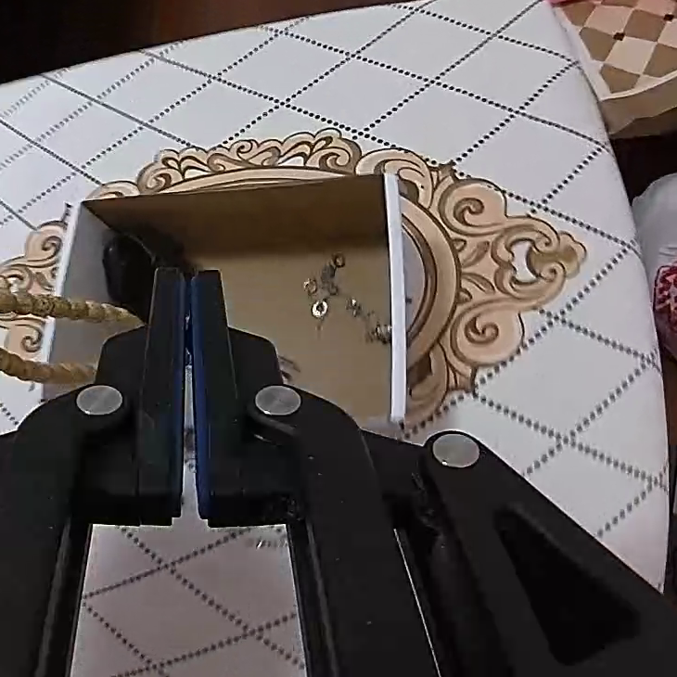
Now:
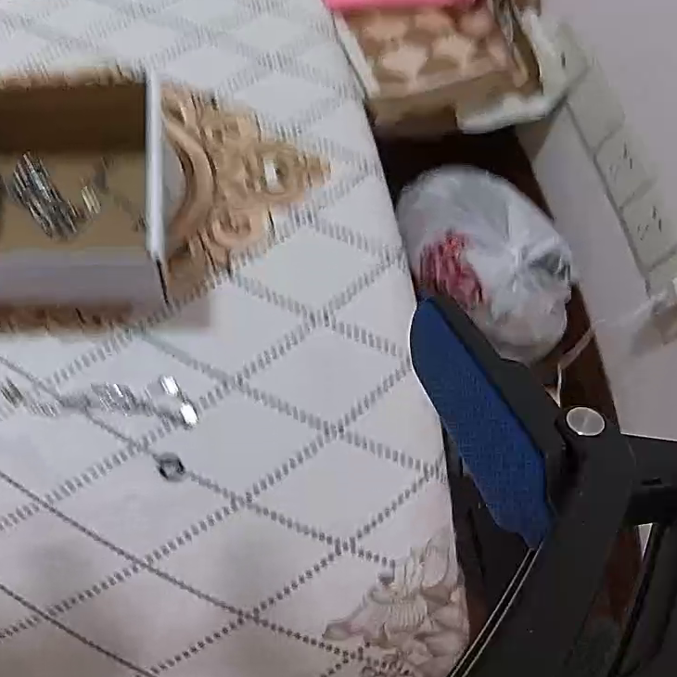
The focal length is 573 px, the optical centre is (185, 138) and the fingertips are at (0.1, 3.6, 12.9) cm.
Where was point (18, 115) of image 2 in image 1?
[228, 214]
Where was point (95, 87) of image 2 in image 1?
[316, 174]
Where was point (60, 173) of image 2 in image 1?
[280, 274]
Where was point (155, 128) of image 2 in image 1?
[395, 237]
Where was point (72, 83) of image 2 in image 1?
[288, 162]
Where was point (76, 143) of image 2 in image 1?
[297, 238]
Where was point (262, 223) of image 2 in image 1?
[511, 327]
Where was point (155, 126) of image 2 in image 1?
[395, 235]
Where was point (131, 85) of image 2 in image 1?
[359, 171]
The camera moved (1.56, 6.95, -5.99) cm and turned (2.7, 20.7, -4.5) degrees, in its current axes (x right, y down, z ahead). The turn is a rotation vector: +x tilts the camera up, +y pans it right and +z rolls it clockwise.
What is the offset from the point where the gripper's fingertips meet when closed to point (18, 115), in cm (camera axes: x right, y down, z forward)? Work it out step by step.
Same point in image 1: (228, 214)
Lens distortion: small
With the camera's turn undone = (228, 214) rotated by (-2.7, -20.7, 4.5) degrees = (8, 241)
Disparity in y = 241 - 115 = 126 px
Pixels from centre = 241 - 138 = 103 px
Depth = (focal length × move down - pixels from centre × move ahead) / disparity = (573 × 6.95 - 103 × (-5.99)) / 126 = (3982.35 - (-616.97)) / 126 = 4599.32 / 126 = 36.5 cm
Right of the camera ≈ -11.0 cm
Down from the camera ≈ -1.5 cm
Offset = (right, down, depth) - fingertips = (-11.0, -1.5, 36.5) - (0.1, 3.6, 12.9) = (-11.1, -5.1, 23.6) cm
Between the fingers? no
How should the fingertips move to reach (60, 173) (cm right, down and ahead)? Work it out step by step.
Same point in image 1: (280, 274)
Lens distortion: small
With the camera's turn undone = (280, 274) rotated by (-2.7, -20.7, 4.5) degrees = (58, 303)
Disparity in y = 303 - 173 = 130 px
Pixels from centre = 303 - 138 = 165 px
Depth = (focal length × move down - pixels from centre × move ahead) / disparity = (573 × 6.95 - 165 × (-5.99)) / 130 = (3982.35 - (-988.35)) / 130 = 4970.7 / 130 = 38.2 cm
Right of the camera ≈ -8.5 cm
Down from the camera ≈ 2.4 cm
Offset = (right, down, depth) - fingertips = (-8.5, 2.4, 38.2) - (0.1, 3.6, 12.9) = (-8.6, -1.2, 25.3) cm
Between the fingers? no
